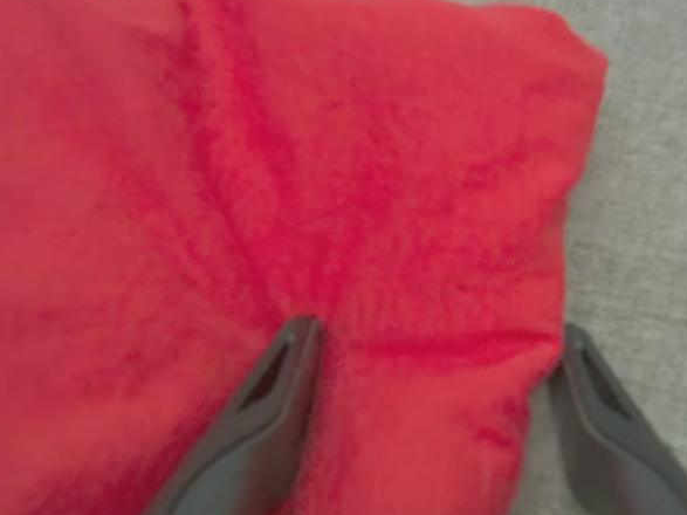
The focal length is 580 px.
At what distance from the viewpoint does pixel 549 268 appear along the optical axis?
0.093m

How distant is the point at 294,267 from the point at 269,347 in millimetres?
17

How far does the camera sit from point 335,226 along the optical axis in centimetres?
10.5

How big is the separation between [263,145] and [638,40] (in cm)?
8.7

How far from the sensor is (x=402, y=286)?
0.322 feet

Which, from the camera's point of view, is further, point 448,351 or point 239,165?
point 239,165

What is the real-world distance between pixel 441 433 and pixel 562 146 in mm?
54

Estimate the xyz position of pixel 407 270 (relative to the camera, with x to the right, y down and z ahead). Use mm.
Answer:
(11, 2, 99)

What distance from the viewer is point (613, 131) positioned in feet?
0.366

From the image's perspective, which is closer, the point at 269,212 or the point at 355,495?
the point at 355,495

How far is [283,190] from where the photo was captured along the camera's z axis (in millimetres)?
110

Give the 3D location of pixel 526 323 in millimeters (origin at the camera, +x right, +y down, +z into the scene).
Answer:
(29, 11, 90)

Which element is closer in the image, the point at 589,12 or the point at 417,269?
the point at 417,269

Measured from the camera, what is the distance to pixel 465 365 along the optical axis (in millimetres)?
90

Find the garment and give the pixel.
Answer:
(42, 241)

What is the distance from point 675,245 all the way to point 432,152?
0.152 feet

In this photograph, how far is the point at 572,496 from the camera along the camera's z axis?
7.8cm

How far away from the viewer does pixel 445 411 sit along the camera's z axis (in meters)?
0.084
